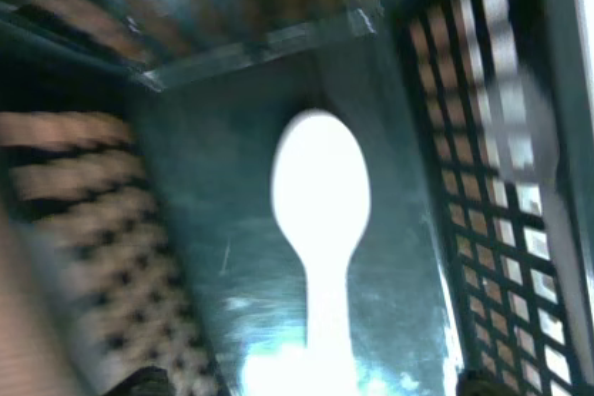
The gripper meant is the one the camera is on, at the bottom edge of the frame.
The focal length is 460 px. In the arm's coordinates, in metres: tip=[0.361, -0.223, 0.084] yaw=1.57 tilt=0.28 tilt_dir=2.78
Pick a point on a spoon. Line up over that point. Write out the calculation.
Spoon: at (322, 198)
Spot straight below the gripper: (283, 273)
Gap right in the image ≈ 0.015 m
Gap up in the image ≈ 0.030 m
Image right, in the arm's axes = (cos(yaw), sin(yaw)) = (cos(1.57), sin(1.57)) = (0.001, 1.000)
Image up, in the arm's axes = (-sin(yaw), cos(yaw)) = (-1.000, 0.001)
Move = gap right × image right + gap up × image up = 0.015 × (0.001, 1.000) + 0.030 × (-1.000, 0.001) = (-0.030, 0.015) m
New position = tip + move = (0.361, -0.223) + (-0.030, 0.015) = (0.331, -0.208) m
Length of the move = √((-0.030)² + 0.015²) = 0.034 m
Already lined up (within 0.02 m)? 0.034 ≥ 0.02, so no
